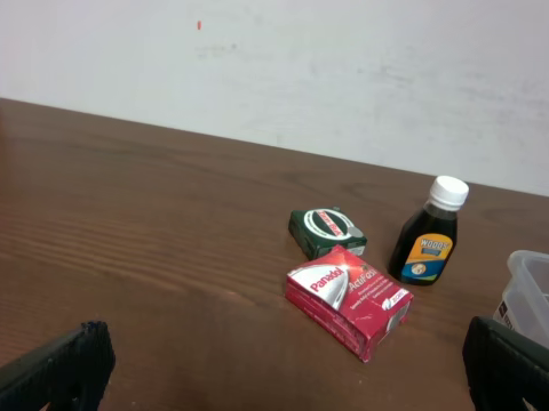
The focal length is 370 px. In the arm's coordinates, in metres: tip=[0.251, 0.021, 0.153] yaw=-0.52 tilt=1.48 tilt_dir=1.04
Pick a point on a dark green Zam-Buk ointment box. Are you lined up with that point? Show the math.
Dark green Zam-Buk ointment box: pixel (324, 230)
Where the gripper would land if it went straight down: below the image
Offset right in the image ≈ 0.068 m
Offset up in the image ≈ 0.255 m
Image right, in the arm's axes = (cos(yaw), sin(yaw)) = (cos(-0.52), sin(-0.52)) = (0.868, -0.497)
Image up, in the arm's axes = (-sin(yaw), cos(yaw)) = (0.497, 0.868)
Move = offset right × image right + offset up × image up = 0.068 × (0.868, -0.497) + 0.255 × (0.497, 0.868) = (0.186, 0.188) m
Target = tip + move = (0.251, 0.021) + (0.186, 0.188) = (0.437, 0.209) m
Distance to move = √(0.186² + 0.188²) = 0.264 m
Lined up (within 0.02 m)? 0.264 ≥ 0.02, so no
